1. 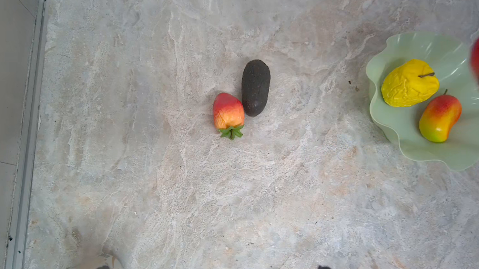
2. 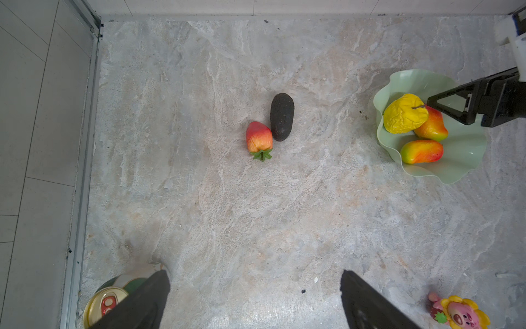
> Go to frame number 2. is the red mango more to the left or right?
Right.
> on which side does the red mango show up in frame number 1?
Right.
